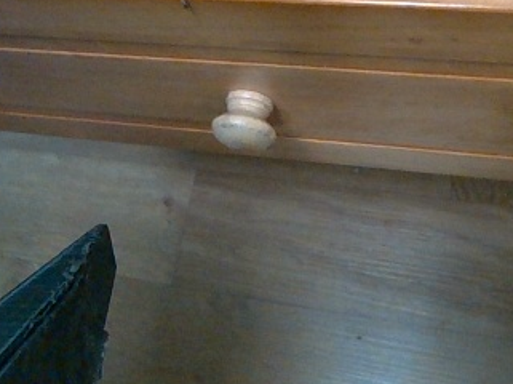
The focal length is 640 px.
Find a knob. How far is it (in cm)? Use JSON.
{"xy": [242, 130], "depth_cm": 23.6}
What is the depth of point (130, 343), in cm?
56.3
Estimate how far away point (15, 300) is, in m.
0.078
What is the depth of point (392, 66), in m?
0.209
